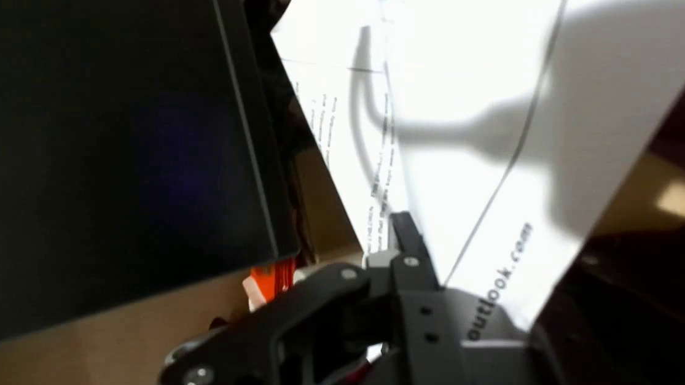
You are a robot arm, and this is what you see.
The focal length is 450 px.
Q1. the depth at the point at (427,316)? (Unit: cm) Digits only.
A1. 9.6

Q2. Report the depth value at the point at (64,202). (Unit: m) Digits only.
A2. 0.230

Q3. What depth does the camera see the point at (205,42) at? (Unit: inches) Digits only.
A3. 10.4

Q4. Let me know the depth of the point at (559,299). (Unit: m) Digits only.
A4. 0.107

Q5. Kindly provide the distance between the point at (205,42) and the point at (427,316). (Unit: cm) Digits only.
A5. 22.6

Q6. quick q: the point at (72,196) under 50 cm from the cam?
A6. Yes.

